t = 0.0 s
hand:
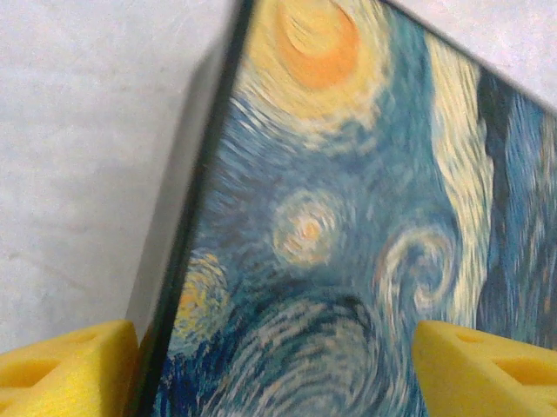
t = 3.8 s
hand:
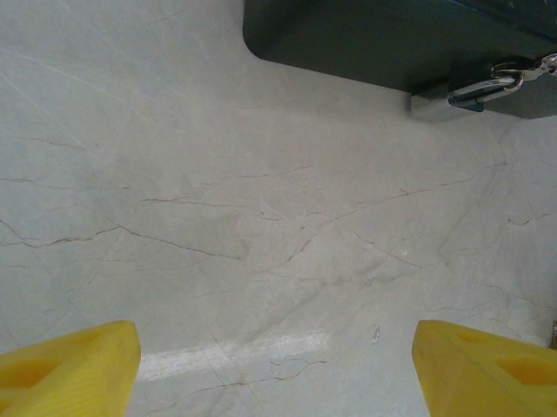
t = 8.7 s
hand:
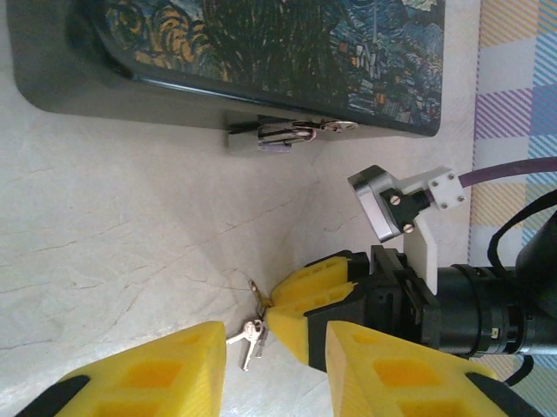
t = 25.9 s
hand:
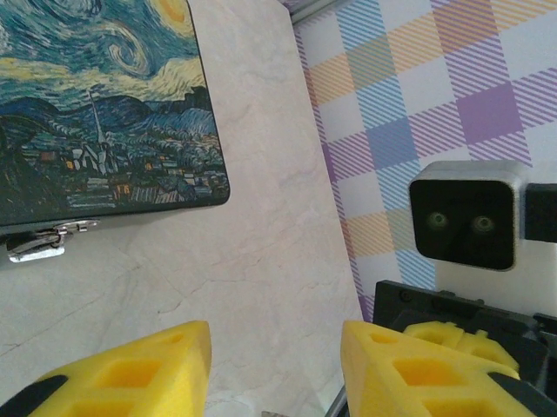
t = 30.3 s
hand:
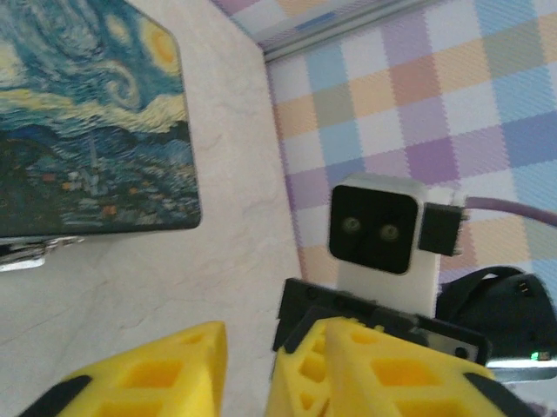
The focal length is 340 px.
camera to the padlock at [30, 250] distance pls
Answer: 19.5 centimetres
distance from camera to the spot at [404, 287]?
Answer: 17.6 centimetres
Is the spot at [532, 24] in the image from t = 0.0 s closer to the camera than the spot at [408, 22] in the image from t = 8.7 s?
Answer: Nope
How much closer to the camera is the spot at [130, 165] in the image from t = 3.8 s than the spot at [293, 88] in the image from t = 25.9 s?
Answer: 48.7 centimetres
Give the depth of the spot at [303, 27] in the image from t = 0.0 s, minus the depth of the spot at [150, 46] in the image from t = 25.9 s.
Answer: -14.0 centimetres
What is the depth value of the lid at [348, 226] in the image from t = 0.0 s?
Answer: 9.7 centimetres
